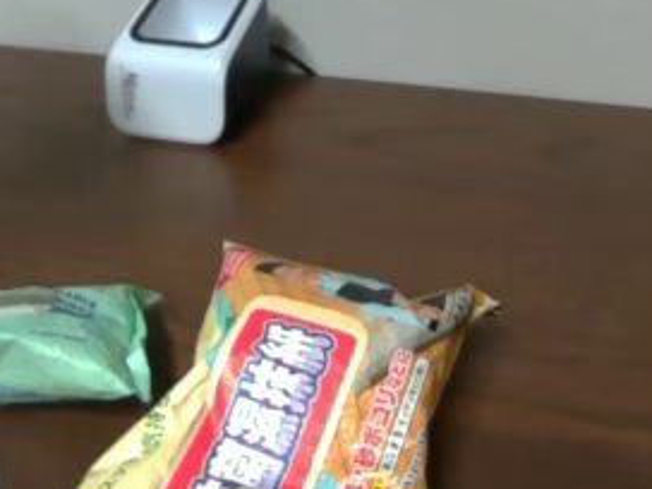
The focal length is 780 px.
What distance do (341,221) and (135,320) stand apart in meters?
0.139

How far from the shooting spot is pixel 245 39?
0.515 m

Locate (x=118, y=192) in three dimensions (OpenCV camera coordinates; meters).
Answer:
(-0.124, -0.032, 0.475)

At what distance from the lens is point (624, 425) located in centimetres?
31.6

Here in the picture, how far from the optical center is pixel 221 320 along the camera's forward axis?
318 millimetres

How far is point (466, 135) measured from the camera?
0.530m

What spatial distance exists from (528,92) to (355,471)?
0.388m

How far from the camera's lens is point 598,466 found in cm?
30.1

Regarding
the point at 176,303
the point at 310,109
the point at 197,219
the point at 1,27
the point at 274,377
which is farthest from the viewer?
the point at 1,27

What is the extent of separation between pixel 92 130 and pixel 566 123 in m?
0.334

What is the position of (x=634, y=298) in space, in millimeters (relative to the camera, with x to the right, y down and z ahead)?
(154, 27, 382)

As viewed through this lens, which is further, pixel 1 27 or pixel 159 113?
pixel 1 27

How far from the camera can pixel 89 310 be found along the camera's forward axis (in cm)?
34.3

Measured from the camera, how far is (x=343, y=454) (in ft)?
0.901

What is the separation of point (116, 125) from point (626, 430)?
1.278 feet

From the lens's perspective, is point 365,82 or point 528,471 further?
point 365,82

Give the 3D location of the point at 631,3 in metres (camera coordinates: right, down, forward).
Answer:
(0.214, -0.168, 0.519)

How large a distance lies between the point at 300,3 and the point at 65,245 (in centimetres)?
27.1

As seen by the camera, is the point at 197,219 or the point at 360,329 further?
the point at 197,219

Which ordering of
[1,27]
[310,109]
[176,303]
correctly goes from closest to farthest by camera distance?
[176,303], [310,109], [1,27]

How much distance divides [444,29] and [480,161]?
0.412ft

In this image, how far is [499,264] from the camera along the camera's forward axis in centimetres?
40.9

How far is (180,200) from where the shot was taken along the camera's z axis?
469 millimetres
